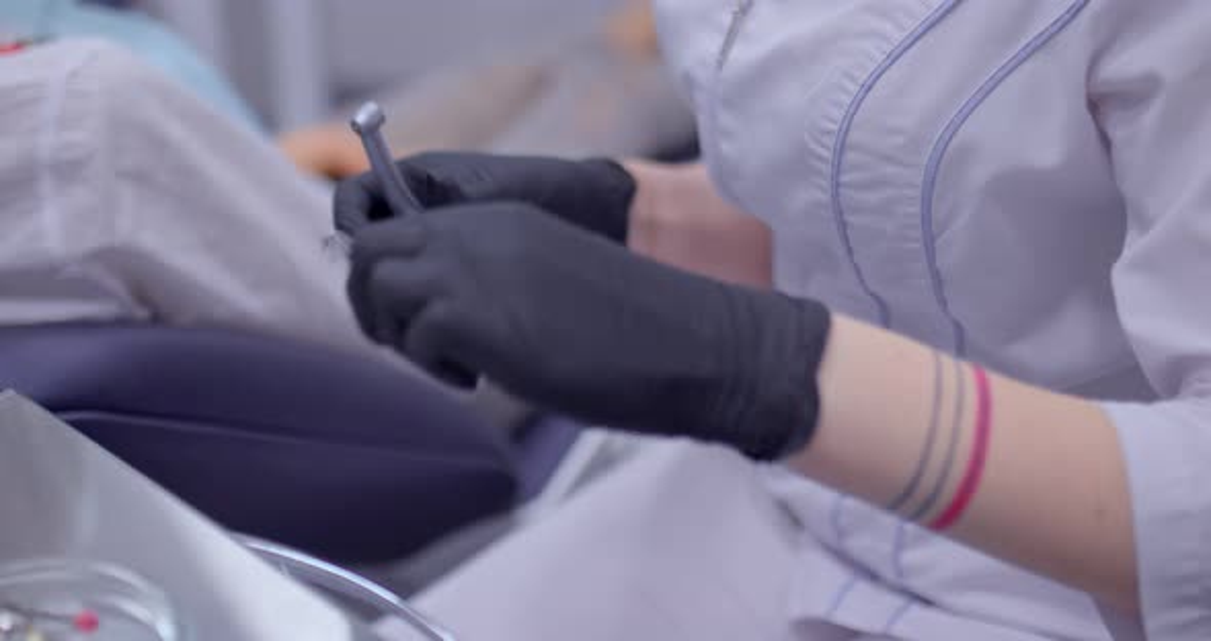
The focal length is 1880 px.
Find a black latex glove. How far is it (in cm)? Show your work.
Pixel: (592, 327)
Opposite edges: (354, 257), (813, 393)
Apparent span = sqrt((813 - 354)^2 + (393 - 257)^2) = 479 px
Physical span ≈ 18.5 cm
Depth = focal length * physical span / apparent span = 1880 * 18.5 / 479 = 72.6 cm
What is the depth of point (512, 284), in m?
0.71
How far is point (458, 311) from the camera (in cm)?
70.3
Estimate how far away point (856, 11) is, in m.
0.89
